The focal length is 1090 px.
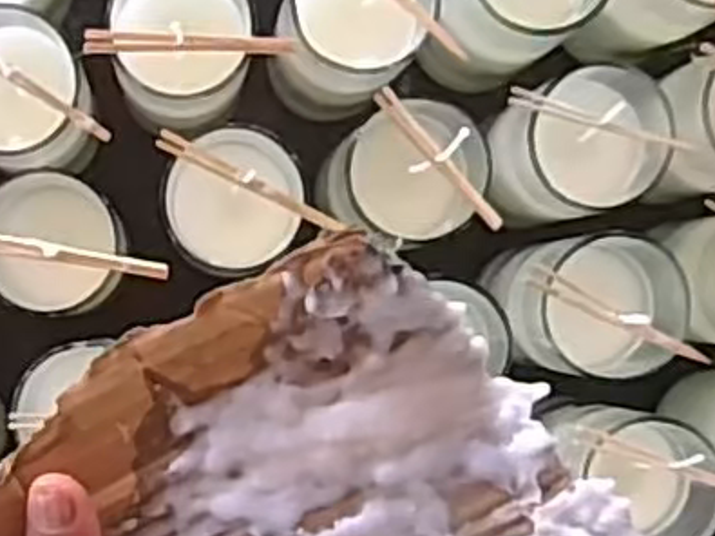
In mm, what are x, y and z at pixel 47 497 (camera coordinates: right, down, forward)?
(-91, 67, 308)

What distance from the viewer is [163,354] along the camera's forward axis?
0.324m

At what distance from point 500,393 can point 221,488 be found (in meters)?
0.089

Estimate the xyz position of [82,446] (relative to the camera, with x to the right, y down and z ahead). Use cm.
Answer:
(-8.3, 5.4, 32.1)

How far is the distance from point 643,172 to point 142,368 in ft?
0.986

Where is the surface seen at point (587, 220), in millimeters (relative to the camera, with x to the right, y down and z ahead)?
(115, -23, 587)

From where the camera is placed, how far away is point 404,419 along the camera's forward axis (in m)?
0.332

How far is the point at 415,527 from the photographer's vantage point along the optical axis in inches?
13.07

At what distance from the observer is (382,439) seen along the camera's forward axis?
332 mm

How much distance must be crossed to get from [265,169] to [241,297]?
19.6 cm

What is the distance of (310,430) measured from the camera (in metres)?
0.331

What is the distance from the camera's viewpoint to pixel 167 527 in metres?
0.331

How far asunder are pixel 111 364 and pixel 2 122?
0.242 m

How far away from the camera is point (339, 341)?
1.075ft

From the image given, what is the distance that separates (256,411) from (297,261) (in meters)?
0.049

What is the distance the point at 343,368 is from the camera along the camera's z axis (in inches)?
13.03

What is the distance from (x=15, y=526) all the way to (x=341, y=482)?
10.1cm

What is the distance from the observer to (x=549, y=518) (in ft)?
1.072
